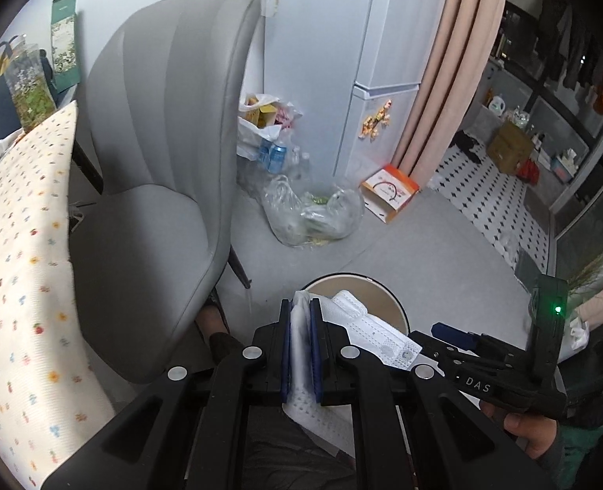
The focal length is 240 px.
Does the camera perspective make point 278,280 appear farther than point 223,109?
Yes

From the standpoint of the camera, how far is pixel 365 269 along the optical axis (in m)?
0.96

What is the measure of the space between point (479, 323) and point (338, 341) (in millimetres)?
1154

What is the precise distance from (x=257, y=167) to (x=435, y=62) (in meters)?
0.90

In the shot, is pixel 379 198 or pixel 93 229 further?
pixel 379 198

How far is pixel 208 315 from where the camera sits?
70.8 cm

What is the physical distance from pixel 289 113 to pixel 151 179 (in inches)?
24.82

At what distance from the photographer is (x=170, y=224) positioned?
18.33 inches

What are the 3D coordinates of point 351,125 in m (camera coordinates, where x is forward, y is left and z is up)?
(0.751, -0.174, 0.410)

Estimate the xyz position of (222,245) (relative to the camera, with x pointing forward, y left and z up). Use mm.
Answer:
(444, 150, -1)

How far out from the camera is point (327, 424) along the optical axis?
0.234 ft

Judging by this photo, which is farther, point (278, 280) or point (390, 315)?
point (278, 280)

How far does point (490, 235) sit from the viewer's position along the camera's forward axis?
114.4cm

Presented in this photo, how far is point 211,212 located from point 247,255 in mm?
564

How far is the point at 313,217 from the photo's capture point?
84.5cm

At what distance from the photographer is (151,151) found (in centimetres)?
45.7

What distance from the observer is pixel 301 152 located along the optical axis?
100.9 centimetres
